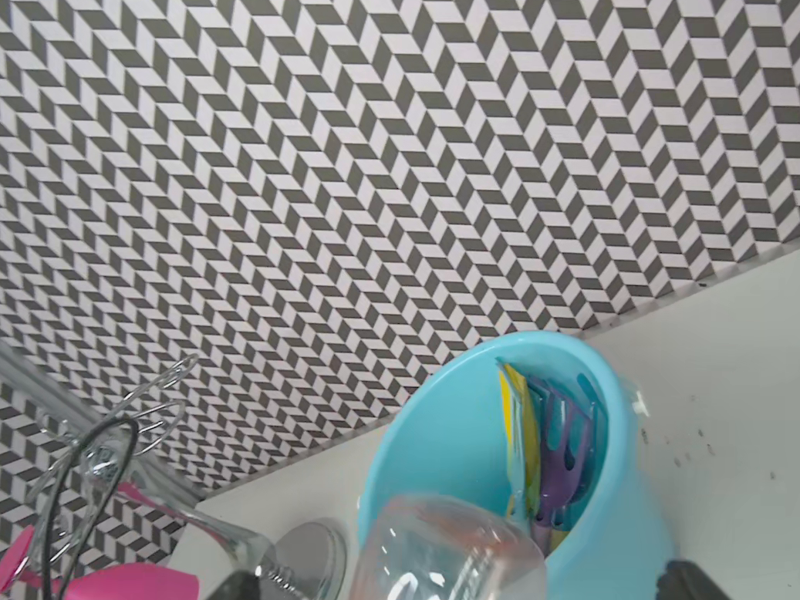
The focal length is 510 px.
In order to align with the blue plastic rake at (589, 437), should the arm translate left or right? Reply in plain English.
Right, as far as I can tell.

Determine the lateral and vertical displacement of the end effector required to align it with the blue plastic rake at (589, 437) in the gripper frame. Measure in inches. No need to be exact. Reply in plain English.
Go 5 inches to the right and 7 inches down.

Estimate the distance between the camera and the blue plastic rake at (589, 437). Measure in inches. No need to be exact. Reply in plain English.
Close to 16 inches.

